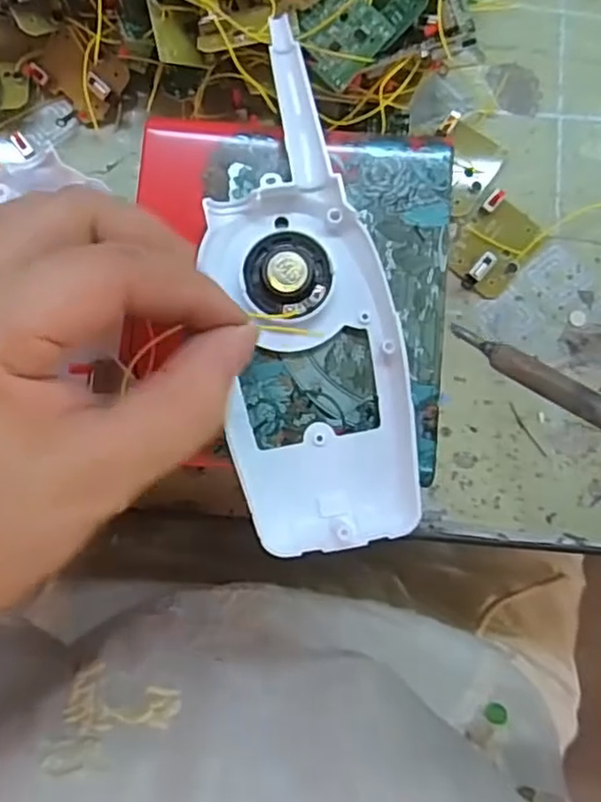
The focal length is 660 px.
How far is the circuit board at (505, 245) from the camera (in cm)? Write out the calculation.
Edge pixels: (528, 215), (462, 287)
True span: about 4.6 cm
Span in pixels = sqrt((528 - 462)^2 + (287 - 215)^2) = 98 px
Depth = focal length * true span / span in pixels = 660 * 4.6 / 98 = 31.0 cm
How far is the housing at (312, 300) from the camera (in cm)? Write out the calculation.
Edge pixels: (271, 17), (353, 546)
True span: about 17.1 cm
Span in pixels = sqrt((353 - 271)^2 + (546 - 17)^2) = 535 px
Depth = focal length * true span / span in pixels = 660 * 17.1 / 535 = 21.1 cm
